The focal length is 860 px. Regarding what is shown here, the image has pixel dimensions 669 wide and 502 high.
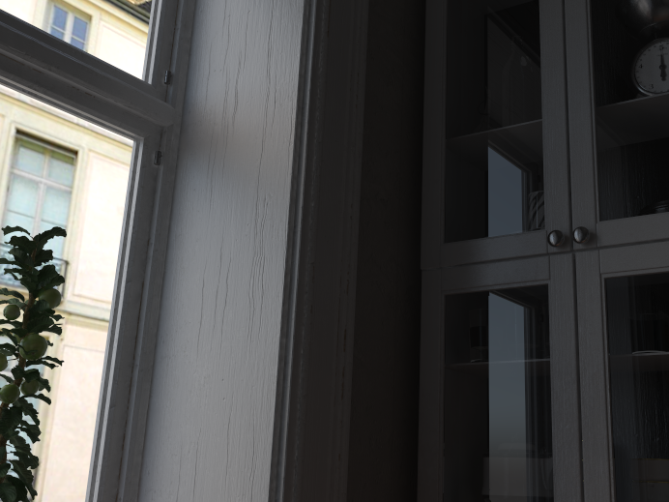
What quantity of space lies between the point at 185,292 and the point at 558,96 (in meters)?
0.99

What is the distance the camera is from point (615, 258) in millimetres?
1826

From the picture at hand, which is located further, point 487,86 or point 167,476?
point 487,86

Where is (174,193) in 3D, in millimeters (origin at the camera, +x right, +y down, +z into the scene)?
(-381, -137, 2074)

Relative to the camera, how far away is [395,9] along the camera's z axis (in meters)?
2.31

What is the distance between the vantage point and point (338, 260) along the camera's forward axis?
1.91m

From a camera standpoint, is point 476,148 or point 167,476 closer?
point 167,476

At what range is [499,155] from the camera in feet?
6.81

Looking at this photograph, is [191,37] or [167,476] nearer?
[167,476]

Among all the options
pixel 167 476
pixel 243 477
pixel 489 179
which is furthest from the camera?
pixel 489 179

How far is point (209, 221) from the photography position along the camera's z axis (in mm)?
1977

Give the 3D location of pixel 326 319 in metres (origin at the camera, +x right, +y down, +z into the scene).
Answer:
(-0.02, 0.15, 1.85)

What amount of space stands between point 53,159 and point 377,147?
4.50 m

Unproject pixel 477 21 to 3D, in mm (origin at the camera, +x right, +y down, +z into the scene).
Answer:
(376, -605, 2214)

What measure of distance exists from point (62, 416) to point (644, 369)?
497cm

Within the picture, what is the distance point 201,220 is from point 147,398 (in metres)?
0.41

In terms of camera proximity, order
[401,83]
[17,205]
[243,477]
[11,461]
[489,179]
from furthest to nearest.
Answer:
[17,205], [401,83], [489,179], [243,477], [11,461]

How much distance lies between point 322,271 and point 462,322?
1.29 ft

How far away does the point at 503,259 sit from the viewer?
2.00 metres

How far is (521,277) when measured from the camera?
195cm

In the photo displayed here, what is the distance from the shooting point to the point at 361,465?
6.37 ft

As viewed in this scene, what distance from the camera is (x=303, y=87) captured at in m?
1.92

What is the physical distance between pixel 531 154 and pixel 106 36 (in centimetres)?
529
